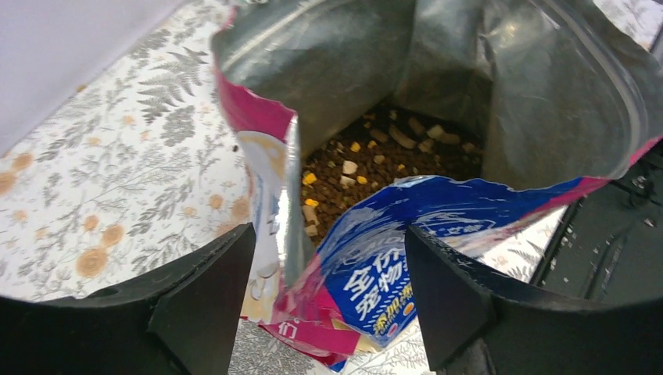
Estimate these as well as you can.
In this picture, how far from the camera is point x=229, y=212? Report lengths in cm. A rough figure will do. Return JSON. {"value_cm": 45}
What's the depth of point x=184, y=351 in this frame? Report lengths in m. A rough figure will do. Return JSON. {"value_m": 0.08}
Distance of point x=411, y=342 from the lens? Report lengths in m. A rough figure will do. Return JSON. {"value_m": 0.38}
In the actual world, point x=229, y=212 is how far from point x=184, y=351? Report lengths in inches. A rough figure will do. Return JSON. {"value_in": 15}
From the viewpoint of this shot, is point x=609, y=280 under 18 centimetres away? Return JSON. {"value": false}
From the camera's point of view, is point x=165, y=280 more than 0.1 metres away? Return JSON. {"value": false}
